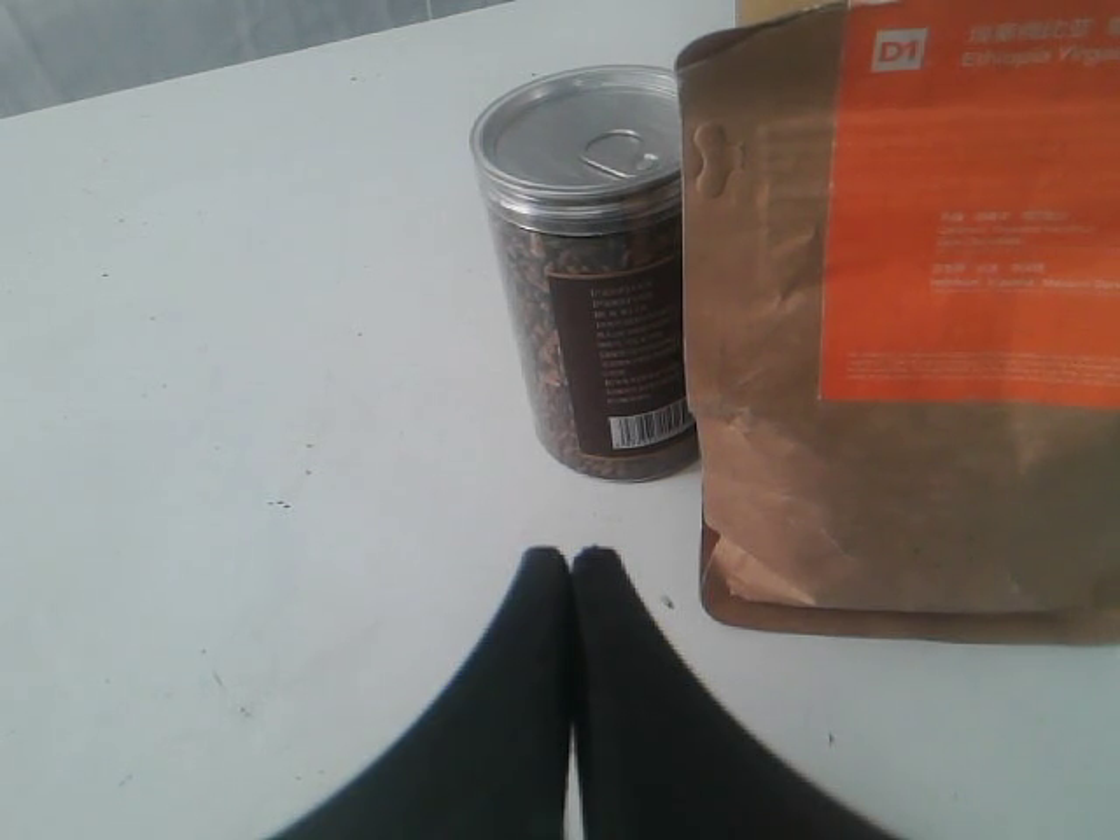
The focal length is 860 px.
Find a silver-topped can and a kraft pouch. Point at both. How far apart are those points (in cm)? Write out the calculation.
Silver-topped can: at (587, 263), depth ≈ 23.8 cm
Kraft pouch: at (893, 350), depth ≈ 19.4 cm
Gap in the image plane ≈ 7.2 cm
Depth gap = 23.8 - 19.4 = 4.4 cm
Straight-line distance = √(gap in the image plane² + depth gap²) = √(7.2² + 4.4²) = 8.4 cm
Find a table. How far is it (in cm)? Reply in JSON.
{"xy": [263, 436], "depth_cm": 35.4}
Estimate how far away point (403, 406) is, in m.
0.358
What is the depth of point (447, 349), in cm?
38.2
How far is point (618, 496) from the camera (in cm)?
30.9
